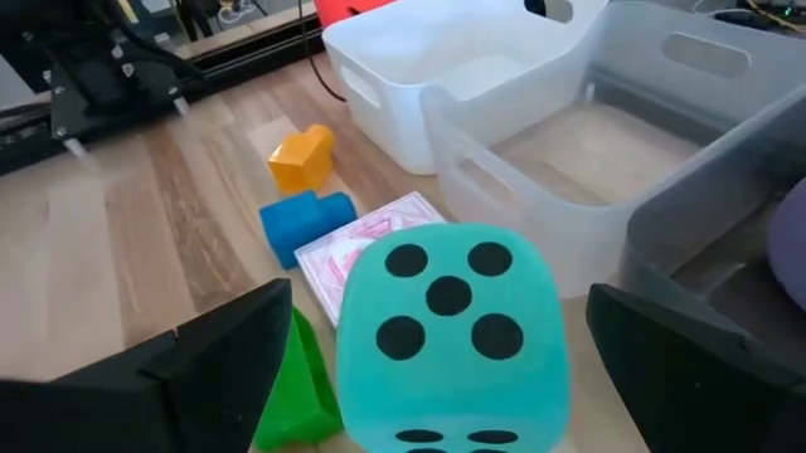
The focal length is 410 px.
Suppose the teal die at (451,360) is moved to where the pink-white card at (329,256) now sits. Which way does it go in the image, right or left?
Left.

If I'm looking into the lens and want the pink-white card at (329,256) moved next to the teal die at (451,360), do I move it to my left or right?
Left.

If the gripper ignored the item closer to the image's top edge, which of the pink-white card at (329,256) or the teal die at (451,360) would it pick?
The teal die.

